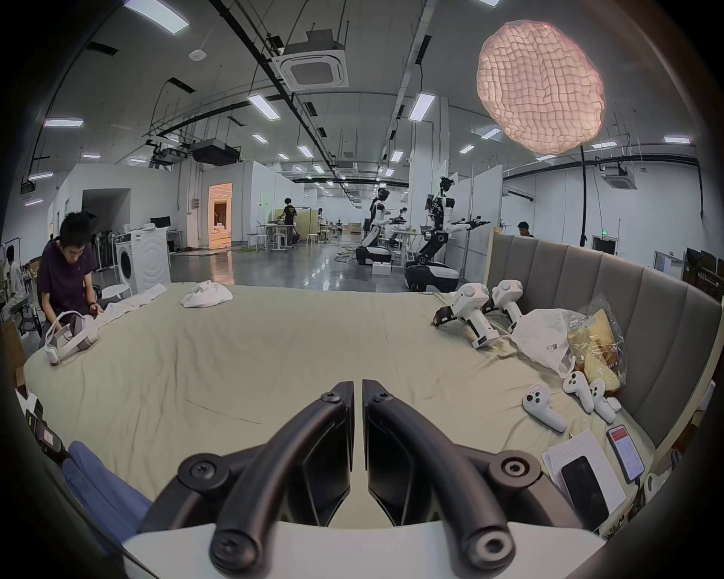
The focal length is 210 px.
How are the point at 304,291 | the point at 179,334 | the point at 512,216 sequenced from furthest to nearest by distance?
the point at 512,216
the point at 304,291
the point at 179,334

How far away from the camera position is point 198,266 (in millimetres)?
3656

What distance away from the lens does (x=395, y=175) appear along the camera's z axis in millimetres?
6653

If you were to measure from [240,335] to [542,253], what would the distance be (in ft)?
3.62

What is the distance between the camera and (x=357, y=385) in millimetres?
428

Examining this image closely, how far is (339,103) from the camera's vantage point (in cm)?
485.7

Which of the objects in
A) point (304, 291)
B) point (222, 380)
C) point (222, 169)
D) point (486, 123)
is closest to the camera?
point (222, 380)

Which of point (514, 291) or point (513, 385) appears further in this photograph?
point (514, 291)

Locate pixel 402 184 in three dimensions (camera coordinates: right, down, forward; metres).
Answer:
(1.321, -3.478, 6.467)

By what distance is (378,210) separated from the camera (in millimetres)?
3899

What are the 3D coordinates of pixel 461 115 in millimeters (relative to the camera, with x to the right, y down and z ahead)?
(3053, -5397, 4702)

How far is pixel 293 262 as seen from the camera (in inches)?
165.96

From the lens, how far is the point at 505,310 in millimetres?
746

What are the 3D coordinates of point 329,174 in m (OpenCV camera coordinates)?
(-1.202, -4.139, 6.921)

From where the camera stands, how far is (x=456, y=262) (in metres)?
3.63

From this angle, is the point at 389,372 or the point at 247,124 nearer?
the point at 389,372

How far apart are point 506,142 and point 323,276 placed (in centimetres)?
765.2

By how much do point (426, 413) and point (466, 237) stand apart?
348.6 centimetres

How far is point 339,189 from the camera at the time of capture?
676.1 centimetres

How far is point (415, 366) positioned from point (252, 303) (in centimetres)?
68.8

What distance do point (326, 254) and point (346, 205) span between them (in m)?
2.63

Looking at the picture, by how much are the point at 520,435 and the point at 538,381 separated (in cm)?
21.3
